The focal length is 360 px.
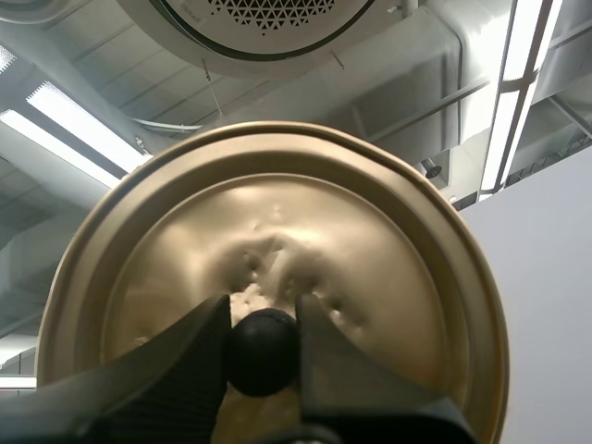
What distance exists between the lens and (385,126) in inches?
73.23

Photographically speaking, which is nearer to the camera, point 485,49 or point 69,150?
point 69,150

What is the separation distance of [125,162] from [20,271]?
1.106 meters

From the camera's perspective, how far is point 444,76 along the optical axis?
5.519ft

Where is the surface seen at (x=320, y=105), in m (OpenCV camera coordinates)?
(0.093, -0.521, 1.692)

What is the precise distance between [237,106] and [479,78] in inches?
45.72

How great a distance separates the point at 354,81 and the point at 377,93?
139 millimetres

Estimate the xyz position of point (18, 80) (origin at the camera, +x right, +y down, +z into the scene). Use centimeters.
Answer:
(-81.5, -39.4, 103.6)

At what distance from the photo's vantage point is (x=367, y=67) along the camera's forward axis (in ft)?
5.237

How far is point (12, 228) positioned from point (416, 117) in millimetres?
2222

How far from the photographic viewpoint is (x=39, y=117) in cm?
113.1

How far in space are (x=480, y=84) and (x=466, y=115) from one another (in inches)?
6.85

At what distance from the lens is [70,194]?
157.7 cm

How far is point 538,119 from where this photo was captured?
8.084 feet

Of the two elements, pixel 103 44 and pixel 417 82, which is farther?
pixel 417 82

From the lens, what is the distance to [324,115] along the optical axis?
5.677 ft

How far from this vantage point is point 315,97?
1655 mm

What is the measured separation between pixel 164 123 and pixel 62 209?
0.758 m

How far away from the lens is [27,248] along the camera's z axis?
1953mm

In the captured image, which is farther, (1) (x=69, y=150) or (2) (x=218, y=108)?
(2) (x=218, y=108)

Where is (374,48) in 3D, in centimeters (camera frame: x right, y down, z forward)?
(31.5, -72.4, 154.3)
